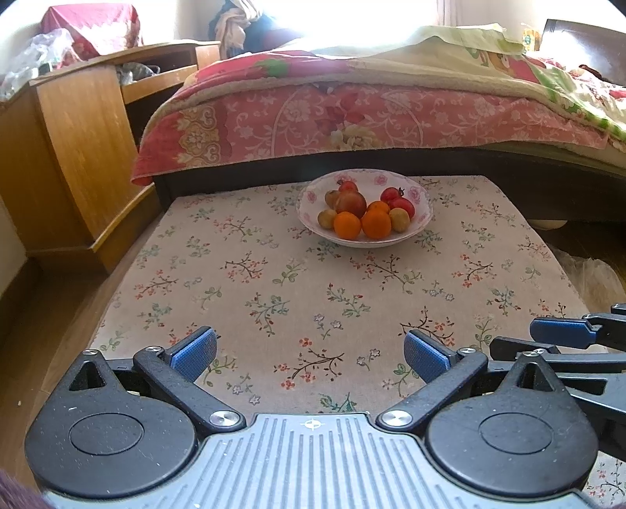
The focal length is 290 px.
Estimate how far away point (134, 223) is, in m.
0.854
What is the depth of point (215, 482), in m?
0.041
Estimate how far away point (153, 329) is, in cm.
27.9
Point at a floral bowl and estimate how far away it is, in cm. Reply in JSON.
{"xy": [372, 183], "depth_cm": 42.8}
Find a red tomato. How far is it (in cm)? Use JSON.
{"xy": [401, 202], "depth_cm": 35.9}
